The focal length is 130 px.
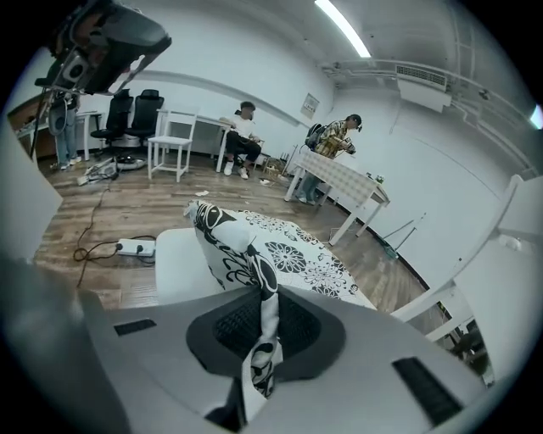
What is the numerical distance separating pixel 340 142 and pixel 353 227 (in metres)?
1.476

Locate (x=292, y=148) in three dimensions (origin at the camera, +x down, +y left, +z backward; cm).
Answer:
(-196.9, -58.0, -319.9)

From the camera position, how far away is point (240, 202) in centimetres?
136.2

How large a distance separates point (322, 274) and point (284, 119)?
11.271ft

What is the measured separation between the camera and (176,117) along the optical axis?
104.7cm

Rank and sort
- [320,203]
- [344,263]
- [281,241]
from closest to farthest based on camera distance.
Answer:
1. [281,241]
2. [344,263]
3. [320,203]

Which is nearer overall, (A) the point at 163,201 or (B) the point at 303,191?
(A) the point at 163,201

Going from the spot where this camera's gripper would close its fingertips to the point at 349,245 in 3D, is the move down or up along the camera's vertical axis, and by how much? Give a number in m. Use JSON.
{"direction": "down", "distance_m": 0.268}

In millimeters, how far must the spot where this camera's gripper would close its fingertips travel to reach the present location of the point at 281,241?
213

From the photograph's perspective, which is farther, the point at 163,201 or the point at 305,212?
the point at 305,212

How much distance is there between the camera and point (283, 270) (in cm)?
24.7

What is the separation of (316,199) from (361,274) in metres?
1.910

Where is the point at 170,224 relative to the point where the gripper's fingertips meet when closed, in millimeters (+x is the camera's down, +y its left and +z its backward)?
(-28, 689, -648)

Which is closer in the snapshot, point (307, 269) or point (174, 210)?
point (307, 269)

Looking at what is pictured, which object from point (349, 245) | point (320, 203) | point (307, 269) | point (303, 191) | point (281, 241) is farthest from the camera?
point (320, 203)

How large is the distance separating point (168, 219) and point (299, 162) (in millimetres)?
1580

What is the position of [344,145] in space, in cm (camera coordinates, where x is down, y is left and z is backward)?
(-102.7, -99.4, -145.4)

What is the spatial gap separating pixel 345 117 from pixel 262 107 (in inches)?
83.12

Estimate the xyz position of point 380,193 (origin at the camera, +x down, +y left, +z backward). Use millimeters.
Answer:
(-282, -1144, -1080)

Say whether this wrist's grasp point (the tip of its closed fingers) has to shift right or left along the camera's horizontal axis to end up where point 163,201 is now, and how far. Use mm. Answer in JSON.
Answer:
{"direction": "left", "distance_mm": 913}

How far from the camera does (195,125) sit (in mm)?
1918

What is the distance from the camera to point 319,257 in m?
0.307

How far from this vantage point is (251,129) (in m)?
2.028

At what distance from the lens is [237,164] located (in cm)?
223.5

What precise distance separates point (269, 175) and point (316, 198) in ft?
3.972

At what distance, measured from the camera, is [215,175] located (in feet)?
5.764

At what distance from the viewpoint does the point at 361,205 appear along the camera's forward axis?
1006 millimetres
